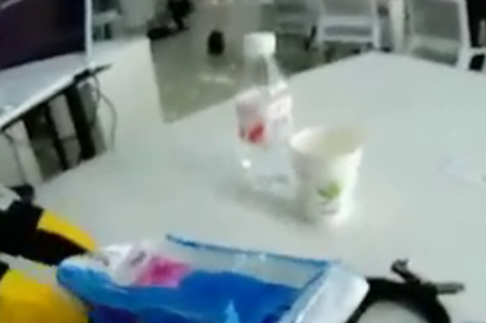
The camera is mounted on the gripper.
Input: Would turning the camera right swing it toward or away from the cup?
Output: toward
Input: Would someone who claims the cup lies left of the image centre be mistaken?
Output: yes
